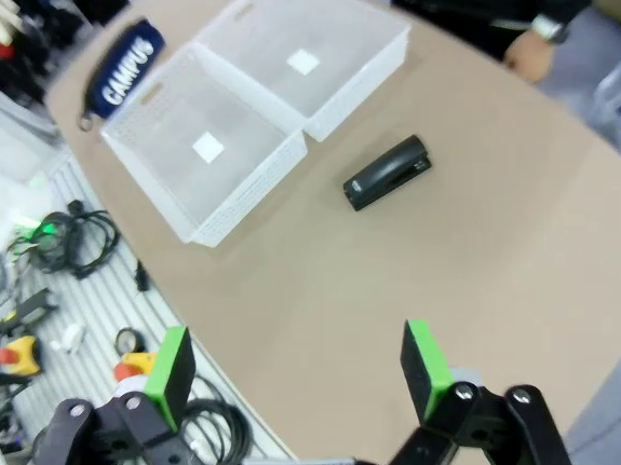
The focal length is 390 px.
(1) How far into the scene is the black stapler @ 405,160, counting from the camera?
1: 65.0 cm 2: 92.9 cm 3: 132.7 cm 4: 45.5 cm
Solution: 4: 45.5 cm
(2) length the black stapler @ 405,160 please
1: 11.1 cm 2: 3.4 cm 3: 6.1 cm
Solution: 1: 11.1 cm
